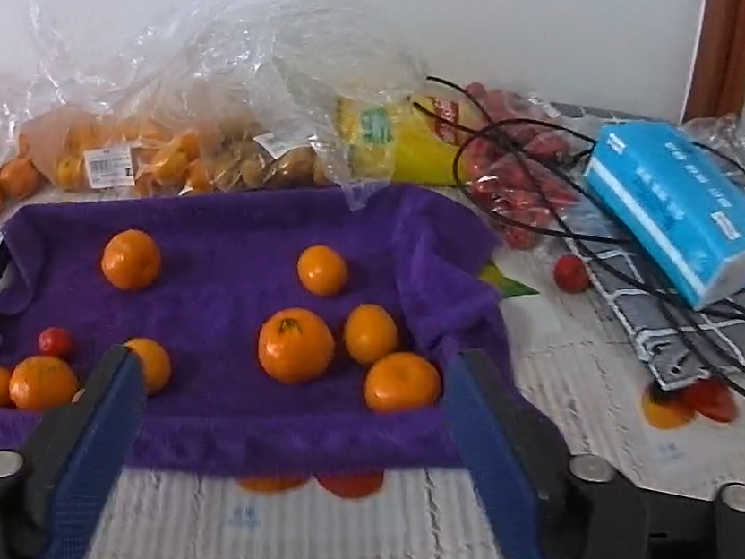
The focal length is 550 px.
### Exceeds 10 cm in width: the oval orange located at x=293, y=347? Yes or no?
no

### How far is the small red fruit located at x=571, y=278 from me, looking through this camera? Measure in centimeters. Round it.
~36 cm

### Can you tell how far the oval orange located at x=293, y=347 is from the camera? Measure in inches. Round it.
~12 in

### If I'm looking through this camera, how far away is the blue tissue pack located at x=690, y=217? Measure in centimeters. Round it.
~31 cm

